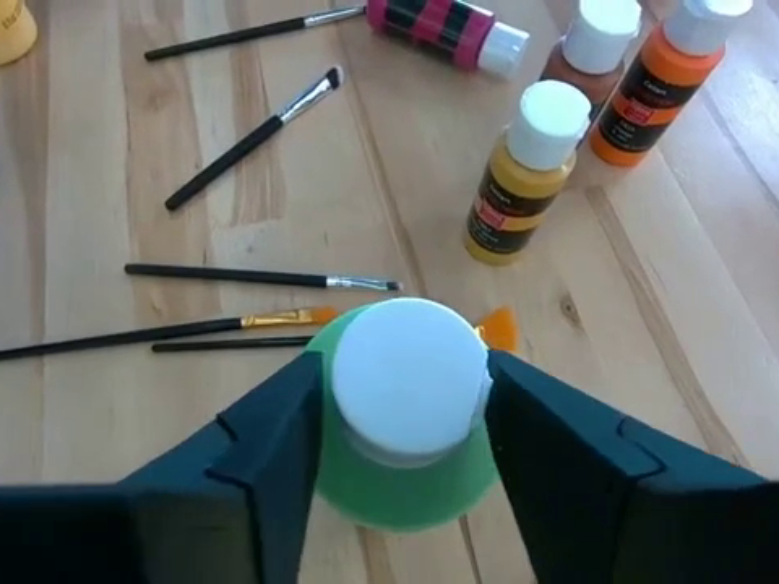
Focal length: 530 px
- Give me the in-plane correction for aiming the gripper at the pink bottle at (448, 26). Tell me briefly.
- Jog 3.9 cm to the right and 9.1 cm up.
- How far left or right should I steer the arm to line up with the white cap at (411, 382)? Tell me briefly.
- For the white cap at (411, 382): 0.2 cm to the left.
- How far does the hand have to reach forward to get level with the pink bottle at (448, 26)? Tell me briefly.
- Close to 25.0 cm.
